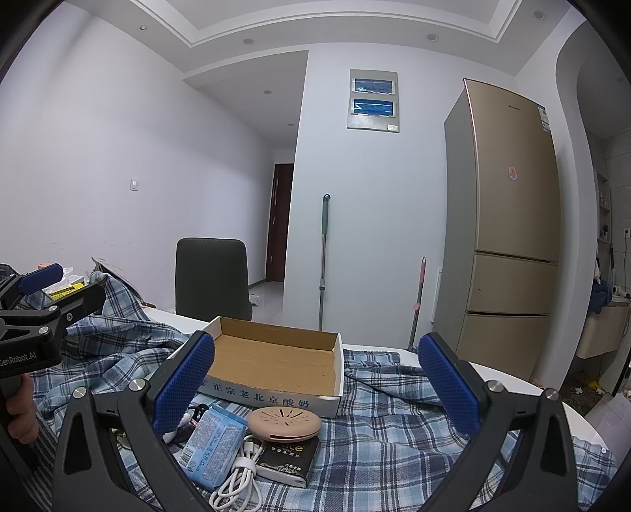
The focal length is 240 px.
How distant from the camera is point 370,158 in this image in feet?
4.353

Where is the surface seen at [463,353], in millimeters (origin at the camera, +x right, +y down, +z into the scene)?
(644, 392, 851)

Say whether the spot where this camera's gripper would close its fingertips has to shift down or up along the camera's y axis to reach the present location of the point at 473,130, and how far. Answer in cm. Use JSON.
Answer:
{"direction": "up", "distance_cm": 60.2}

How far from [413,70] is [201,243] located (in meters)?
1.742

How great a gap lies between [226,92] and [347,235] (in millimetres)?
2132

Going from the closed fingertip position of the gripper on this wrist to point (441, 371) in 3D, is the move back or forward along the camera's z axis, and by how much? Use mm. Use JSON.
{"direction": "back", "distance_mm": 45}

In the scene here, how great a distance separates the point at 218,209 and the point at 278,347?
2677mm

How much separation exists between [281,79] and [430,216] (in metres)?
1.878

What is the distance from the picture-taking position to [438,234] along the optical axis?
1.281 meters

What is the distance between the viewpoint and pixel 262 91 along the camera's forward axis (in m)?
2.063

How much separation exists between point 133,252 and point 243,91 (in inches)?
76.51

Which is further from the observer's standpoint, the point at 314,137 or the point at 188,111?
the point at 188,111

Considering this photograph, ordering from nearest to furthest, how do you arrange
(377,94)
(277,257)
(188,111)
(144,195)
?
1. (377,94)
2. (144,195)
3. (188,111)
4. (277,257)

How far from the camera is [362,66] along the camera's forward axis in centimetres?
125.1

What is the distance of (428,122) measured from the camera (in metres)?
1.213

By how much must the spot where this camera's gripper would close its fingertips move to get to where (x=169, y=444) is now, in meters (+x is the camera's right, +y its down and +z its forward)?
(-0.155, 0.156, 0.038)

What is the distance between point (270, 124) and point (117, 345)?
3.444 m

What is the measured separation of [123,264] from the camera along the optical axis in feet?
4.823

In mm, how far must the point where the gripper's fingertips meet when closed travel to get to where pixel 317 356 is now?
317

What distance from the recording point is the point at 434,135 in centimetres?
121.7

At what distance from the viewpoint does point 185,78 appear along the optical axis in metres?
1.569

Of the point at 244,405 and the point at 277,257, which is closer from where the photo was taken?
the point at 244,405

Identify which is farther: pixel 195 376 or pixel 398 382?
pixel 398 382

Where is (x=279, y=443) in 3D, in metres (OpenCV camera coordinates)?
(-0.035, 0.178, 0.189)

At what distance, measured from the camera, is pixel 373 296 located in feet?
4.593

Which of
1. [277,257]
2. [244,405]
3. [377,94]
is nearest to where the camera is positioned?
[244,405]

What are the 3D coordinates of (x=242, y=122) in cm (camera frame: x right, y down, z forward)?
(-99.5, -194.2, 284.1)
